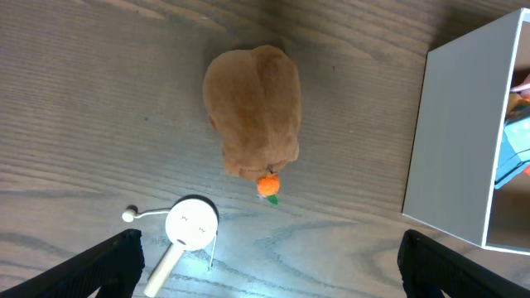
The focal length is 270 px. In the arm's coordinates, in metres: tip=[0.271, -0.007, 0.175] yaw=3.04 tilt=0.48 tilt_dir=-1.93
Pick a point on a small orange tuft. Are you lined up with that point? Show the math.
Small orange tuft: pixel (269, 181)
Where the gripper would land: (242, 183)
Offset right in the image: about 0.021 m
Offset up in the image: about 0.007 m
Image right, in the arm's axes = (cos(yaw), sin(yaw)) = (cos(3.04), sin(3.04)) = (-0.995, 0.101)
Image up, in the arm's axes = (-sin(yaw), cos(yaw)) = (-0.101, -0.995)
Move = offset right * image right + offset up * image up = 0.021 * (-0.995, 0.101) + 0.007 * (-0.101, -0.995) = (-0.022, -0.005) m
New position = tip + move = (0.271, -0.007) + (-0.022, -0.005) = (0.249, -0.012) m
Distance to move = sqrt((-0.022)^2 + (-0.005)^2) = 0.023 m
Lined up (within 0.02 m)? 0.023 >= 0.02, so no
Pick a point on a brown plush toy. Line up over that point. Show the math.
Brown plush toy: pixel (251, 78)
Where the gripper would land: (242, 183)
Offset right in the image: about 0.001 m
Offset up in the image: about 0.087 m
Image right, in the arm's axes = (cos(yaw), sin(yaw)) = (cos(3.04), sin(3.04)) = (-0.995, 0.101)
Image up, in the arm's axes = (-sin(yaw), cos(yaw)) = (-0.101, -0.995)
Move = offset right * image right + offset up * image up = 0.001 * (-0.995, 0.101) + 0.087 * (-0.101, -0.995) = (-0.010, -0.086) m
New position = tip + move = (0.271, -0.007) + (-0.010, -0.086) = (0.261, -0.093) m
Distance to move = sqrt((-0.010)^2 + (-0.086)^2) = 0.087 m
Lined up to begin with (within 0.02 m)? 0.087 >= 0.02, so no
